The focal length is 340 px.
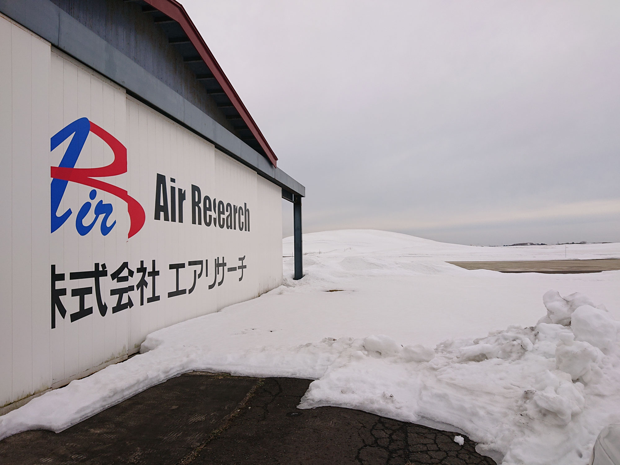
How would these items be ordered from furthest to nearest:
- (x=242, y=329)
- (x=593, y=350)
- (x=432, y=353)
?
1. (x=242, y=329)
2. (x=432, y=353)
3. (x=593, y=350)

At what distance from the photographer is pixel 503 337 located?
423 centimetres

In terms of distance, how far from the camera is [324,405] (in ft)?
10.9

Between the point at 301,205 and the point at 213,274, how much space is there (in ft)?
26.6

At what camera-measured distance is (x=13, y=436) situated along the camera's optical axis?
9.30 ft

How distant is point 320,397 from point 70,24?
497 cm

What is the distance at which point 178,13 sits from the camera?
6.24 m

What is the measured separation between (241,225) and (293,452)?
717cm

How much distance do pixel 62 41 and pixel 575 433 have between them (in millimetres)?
6010

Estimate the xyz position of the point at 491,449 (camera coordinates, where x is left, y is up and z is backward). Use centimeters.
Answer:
(-136, -162, -257)

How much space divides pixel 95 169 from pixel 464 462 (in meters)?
4.88

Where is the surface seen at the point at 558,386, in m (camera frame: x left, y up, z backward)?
(-2.05, -1.28, -2.84)

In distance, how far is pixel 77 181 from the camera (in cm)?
404

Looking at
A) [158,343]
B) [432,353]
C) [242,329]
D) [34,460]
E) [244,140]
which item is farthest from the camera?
[244,140]

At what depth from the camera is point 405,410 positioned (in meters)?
3.14

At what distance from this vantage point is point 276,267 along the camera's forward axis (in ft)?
40.9

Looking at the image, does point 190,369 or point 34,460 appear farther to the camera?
point 190,369

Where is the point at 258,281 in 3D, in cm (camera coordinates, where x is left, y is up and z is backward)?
(159, -149, -1055)

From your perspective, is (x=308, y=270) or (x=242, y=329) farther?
(x=308, y=270)

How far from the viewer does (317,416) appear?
312 cm

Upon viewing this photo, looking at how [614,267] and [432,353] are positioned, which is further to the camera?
[614,267]

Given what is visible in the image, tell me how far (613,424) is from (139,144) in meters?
5.91

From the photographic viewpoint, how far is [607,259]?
92.8 feet
